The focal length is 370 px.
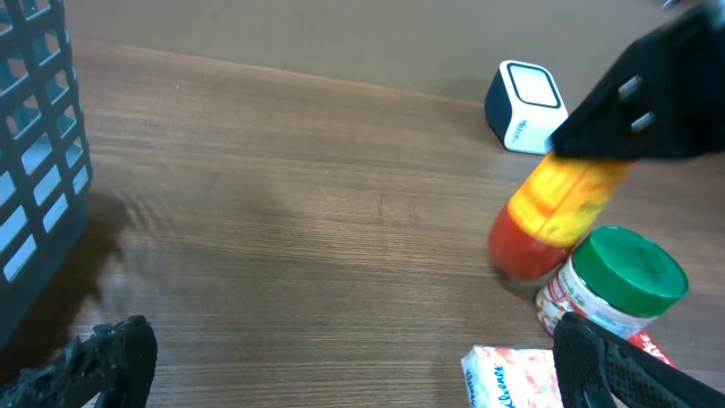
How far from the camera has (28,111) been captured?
203 millimetres

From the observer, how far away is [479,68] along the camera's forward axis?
598 millimetres

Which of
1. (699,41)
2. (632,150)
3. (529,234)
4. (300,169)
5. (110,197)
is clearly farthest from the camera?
(300,169)

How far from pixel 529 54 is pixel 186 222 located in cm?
56.3

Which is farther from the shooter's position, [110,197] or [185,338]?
[110,197]

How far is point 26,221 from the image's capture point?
203 millimetres

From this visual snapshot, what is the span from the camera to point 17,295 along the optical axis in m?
0.210

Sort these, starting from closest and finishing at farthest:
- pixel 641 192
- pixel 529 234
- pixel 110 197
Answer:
pixel 529 234 < pixel 110 197 < pixel 641 192

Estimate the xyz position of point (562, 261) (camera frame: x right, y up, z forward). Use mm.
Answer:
(157, -44, 288)

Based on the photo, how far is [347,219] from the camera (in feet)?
1.160

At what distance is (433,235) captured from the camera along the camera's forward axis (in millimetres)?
360

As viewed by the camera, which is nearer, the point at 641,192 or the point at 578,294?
the point at 578,294

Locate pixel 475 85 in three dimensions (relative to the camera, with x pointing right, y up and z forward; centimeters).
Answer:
(18.8, 20.1, 61.6)

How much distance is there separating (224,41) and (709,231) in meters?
0.711

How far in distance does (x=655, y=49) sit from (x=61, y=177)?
0.347 m

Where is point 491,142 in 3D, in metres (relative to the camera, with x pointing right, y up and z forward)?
(0.184, 0.090, 0.529)

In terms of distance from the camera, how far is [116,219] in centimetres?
30.1

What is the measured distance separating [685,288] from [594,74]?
498mm

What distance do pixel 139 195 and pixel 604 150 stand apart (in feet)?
1.181

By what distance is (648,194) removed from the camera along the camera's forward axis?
50.7 cm

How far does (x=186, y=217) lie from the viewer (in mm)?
316

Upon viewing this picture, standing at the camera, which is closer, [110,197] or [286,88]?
[110,197]

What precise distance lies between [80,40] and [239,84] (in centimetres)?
23.9
